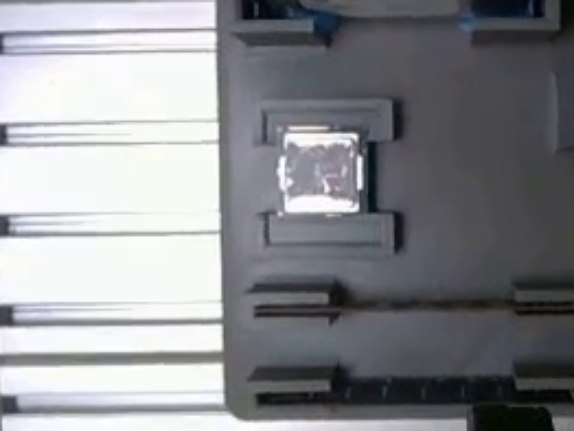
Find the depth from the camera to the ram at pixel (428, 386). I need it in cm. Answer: Roughly 36.1cm
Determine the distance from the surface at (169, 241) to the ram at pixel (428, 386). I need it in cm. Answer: Roughly 12.7cm
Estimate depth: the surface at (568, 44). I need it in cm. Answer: Roughly 34.6cm
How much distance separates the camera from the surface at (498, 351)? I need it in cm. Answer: Roughly 35.7cm
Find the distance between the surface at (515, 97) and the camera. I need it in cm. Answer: Roughly 35.0cm
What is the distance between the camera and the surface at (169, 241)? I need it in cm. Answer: Roughly 38.8cm
